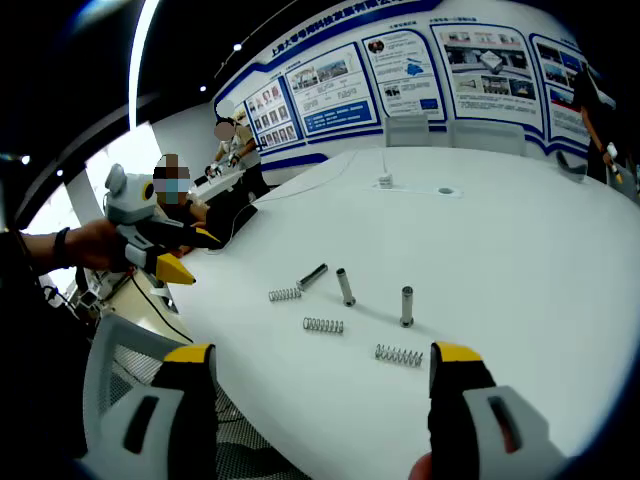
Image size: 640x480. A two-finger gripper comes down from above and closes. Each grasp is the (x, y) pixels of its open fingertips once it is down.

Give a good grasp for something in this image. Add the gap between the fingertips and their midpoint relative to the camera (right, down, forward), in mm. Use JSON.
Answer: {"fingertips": [[305, 271], [323, 285]], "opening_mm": 54, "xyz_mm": [-16, 48, 335]}

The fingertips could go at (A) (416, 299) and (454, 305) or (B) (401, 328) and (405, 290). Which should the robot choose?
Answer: B

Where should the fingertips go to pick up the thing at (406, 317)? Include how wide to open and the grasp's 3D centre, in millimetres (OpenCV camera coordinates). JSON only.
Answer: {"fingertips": [[395, 311], [418, 304]], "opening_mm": 27, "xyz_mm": [90, 66, 211]}

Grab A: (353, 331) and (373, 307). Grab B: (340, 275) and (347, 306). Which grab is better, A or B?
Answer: B

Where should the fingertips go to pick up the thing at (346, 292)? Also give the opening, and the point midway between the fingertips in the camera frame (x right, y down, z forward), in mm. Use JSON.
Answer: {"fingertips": [[335, 291], [356, 286]], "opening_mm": 28, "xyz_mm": [28, 52, 262]}

